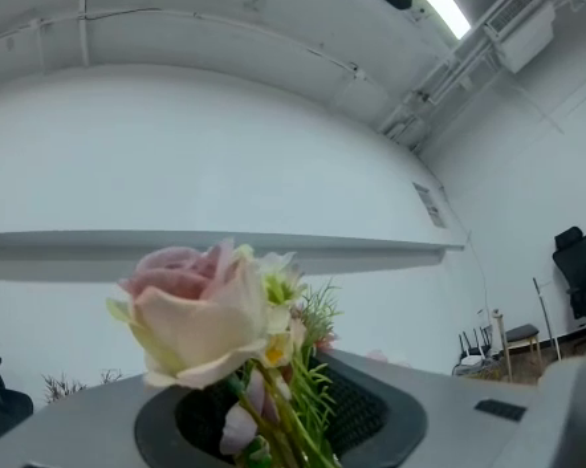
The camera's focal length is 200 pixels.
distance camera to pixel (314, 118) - 1.62 meters.
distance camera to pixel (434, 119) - 2.26 meters.
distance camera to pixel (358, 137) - 1.85 meters.
